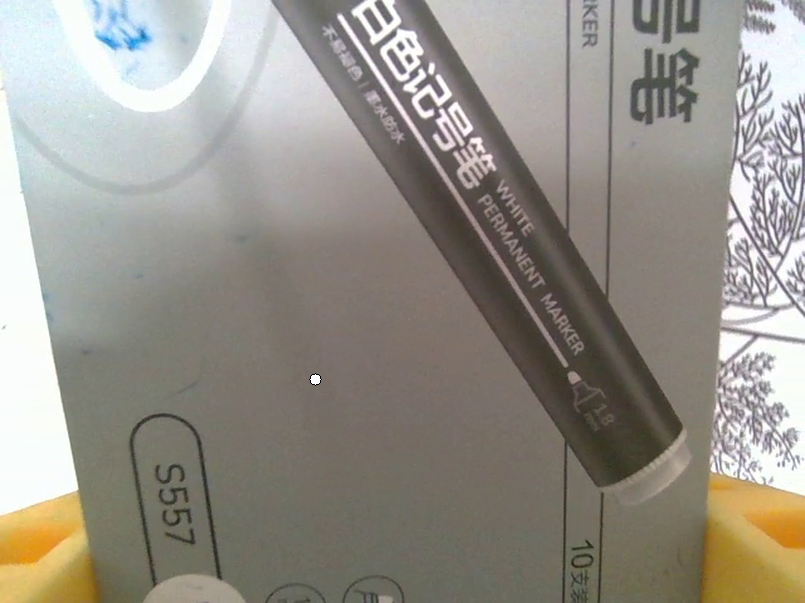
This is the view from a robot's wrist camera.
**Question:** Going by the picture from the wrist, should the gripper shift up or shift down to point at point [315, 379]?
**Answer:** up

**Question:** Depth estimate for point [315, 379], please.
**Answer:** approx. 0.061 m

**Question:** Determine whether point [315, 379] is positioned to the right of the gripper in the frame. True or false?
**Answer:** false

